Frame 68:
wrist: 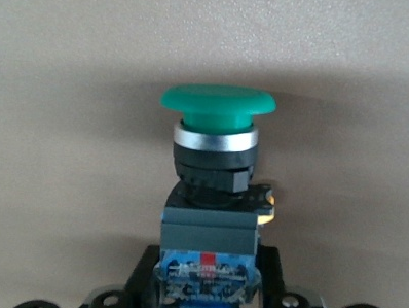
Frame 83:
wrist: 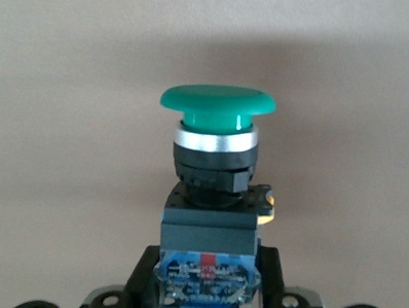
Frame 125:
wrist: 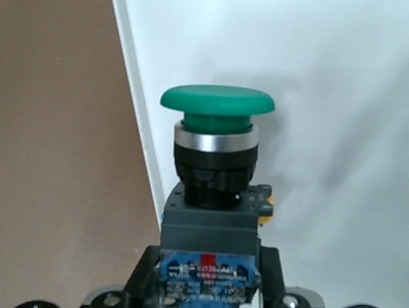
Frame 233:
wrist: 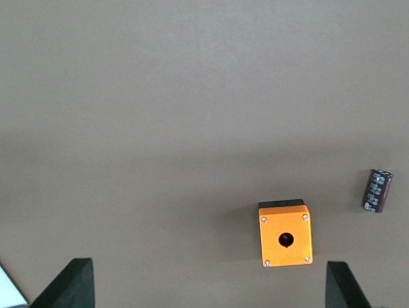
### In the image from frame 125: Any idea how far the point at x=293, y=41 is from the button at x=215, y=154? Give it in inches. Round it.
I get 3 in.

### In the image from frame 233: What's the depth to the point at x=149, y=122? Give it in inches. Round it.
I'd estimate 25 in.

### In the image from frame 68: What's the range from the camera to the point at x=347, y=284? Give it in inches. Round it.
The depth is 7 in.

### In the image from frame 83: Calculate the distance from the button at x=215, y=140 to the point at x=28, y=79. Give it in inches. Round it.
My estimate is 7 in.

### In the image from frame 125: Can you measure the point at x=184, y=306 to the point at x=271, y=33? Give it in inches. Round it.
I get 5 in.

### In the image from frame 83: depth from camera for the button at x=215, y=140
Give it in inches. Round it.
Looks like 5 in.

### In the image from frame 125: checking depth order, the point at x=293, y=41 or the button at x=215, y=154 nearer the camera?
It's the button at x=215, y=154.

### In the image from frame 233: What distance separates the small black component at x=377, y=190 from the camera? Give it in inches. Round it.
Estimated at 23 in.

